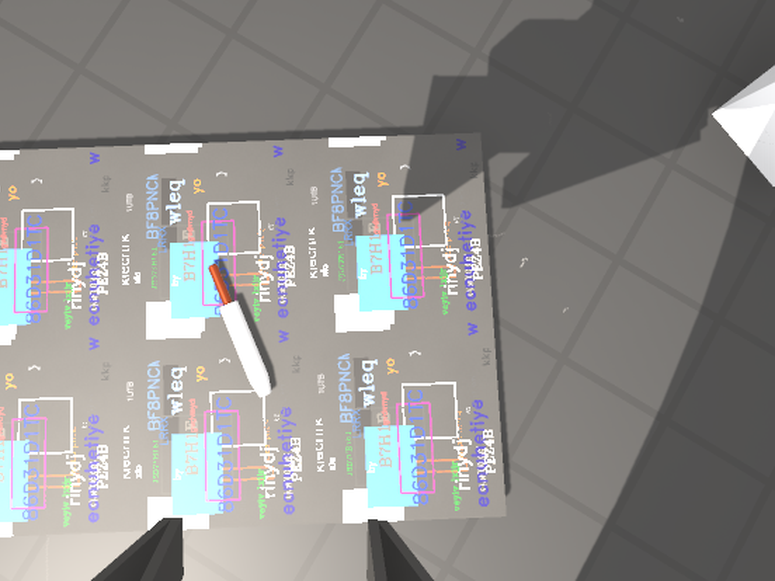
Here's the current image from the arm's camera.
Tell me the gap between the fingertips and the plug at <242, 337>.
5.6 inches
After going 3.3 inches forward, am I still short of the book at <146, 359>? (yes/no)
Yes
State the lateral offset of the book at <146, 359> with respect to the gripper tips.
Left: 2.6 inches
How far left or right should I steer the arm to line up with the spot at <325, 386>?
Right: 0.3 inches
